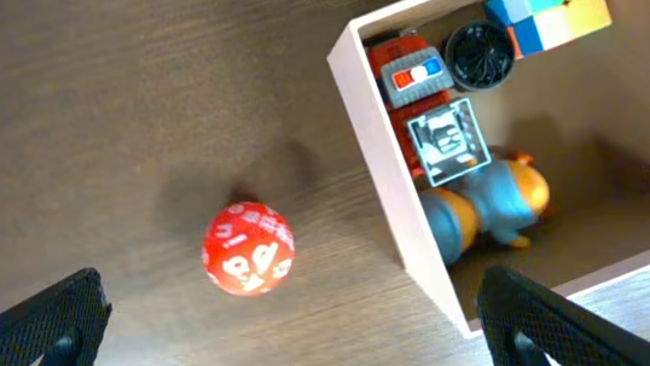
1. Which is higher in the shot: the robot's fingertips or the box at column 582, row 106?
the box at column 582, row 106
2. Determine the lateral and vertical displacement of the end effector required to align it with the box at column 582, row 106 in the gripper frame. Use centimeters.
23.3 centimeters right and 3.6 centimeters down
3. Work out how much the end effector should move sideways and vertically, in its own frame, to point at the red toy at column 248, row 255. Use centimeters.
3.1 centimeters left and 10.0 centimeters down
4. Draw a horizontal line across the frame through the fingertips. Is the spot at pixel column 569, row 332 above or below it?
below
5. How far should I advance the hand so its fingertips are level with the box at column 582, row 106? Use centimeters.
23.0 centimeters
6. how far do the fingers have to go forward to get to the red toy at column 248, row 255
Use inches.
5.0 inches
